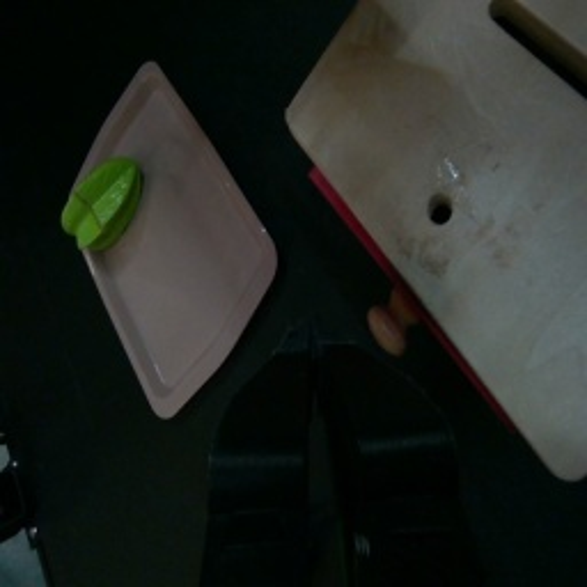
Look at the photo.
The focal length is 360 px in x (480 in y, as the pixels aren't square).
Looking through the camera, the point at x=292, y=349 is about 0.114 meters away.
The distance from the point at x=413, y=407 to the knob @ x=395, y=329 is 0.108 meters.
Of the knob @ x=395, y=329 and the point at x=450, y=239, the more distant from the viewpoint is the knob @ x=395, y=329.
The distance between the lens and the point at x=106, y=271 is 0.356 meters.
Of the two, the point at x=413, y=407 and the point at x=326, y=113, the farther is the point at x=326, y=113.
